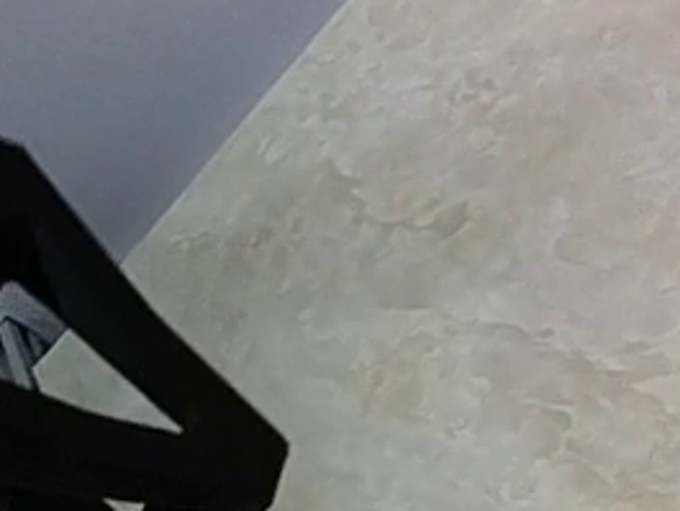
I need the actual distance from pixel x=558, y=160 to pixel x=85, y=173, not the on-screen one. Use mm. 308
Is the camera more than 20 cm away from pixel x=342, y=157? Yes.
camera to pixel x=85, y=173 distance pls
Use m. 0.543
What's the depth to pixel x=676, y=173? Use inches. 13.2
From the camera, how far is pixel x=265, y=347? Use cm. 42.4
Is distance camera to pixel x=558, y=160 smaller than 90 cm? Yes.
